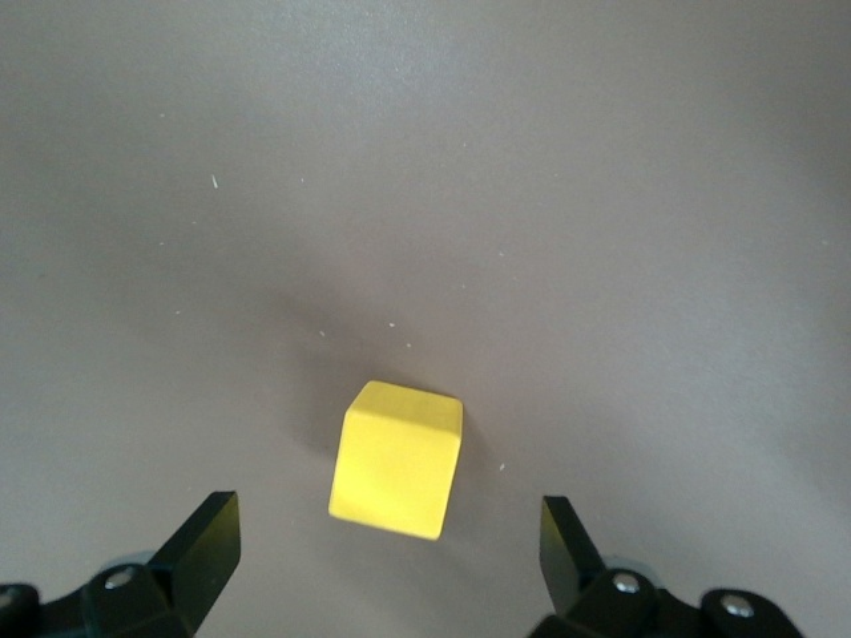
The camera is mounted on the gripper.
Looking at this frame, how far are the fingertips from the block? Around 4.2 cm to the block.
